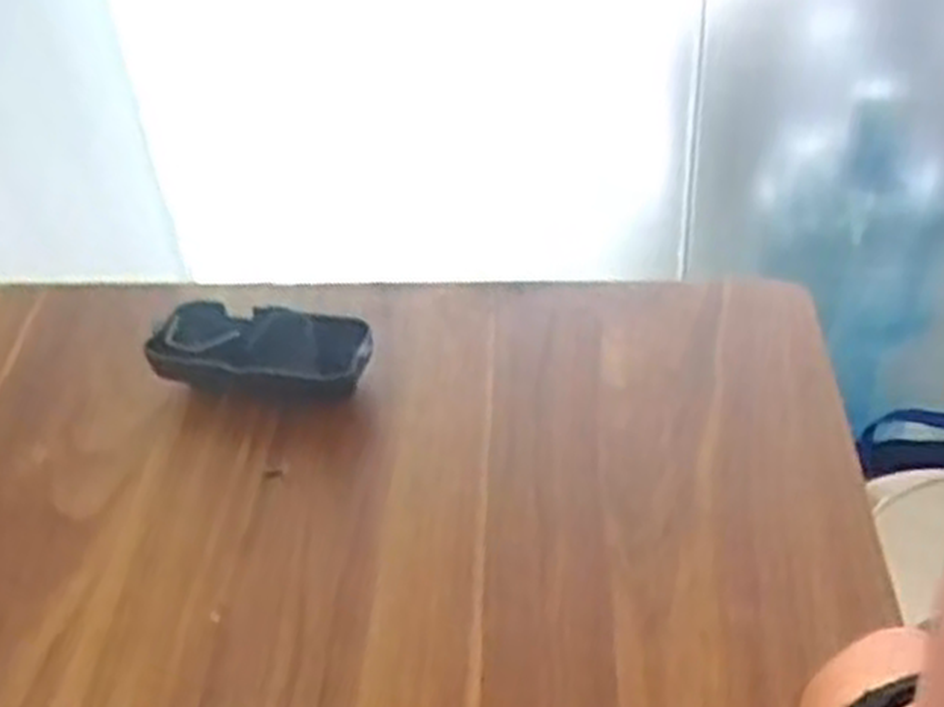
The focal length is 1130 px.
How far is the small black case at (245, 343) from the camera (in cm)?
59.0
